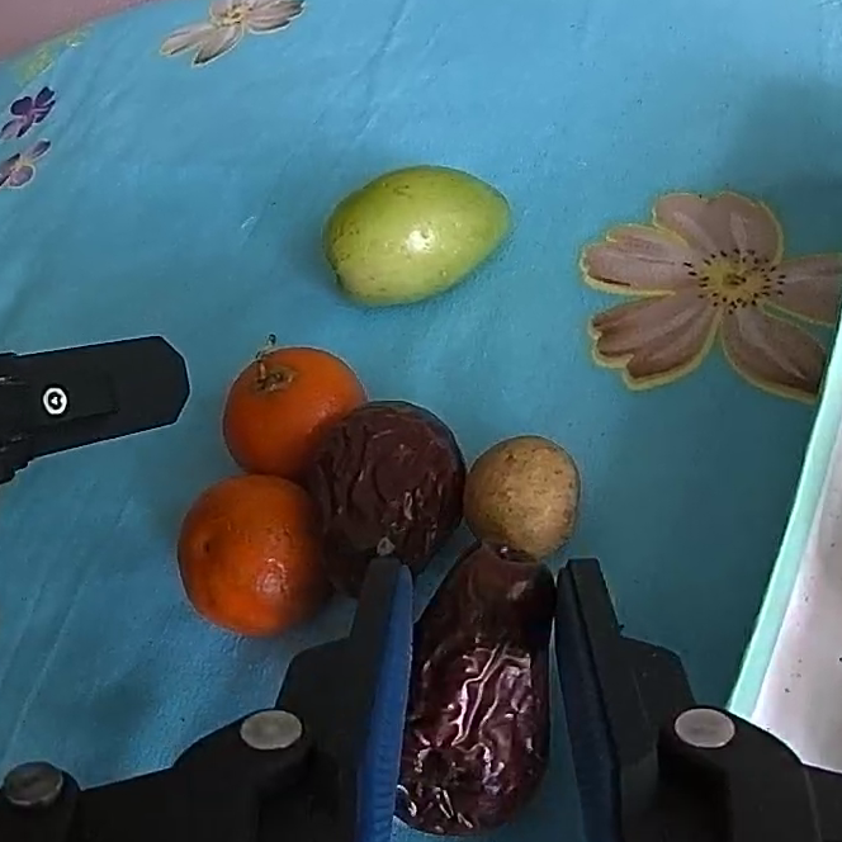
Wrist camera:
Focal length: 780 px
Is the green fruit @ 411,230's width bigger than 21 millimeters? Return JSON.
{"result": true}
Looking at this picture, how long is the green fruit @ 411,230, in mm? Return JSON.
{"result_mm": 50}
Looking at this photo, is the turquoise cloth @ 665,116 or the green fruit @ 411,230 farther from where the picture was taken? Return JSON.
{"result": "turquoise cloth"}
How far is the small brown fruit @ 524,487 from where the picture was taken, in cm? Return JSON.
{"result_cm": 15}
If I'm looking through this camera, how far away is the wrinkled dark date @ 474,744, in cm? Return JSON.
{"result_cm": 11}
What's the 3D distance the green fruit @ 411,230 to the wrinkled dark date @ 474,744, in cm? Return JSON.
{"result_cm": 13}
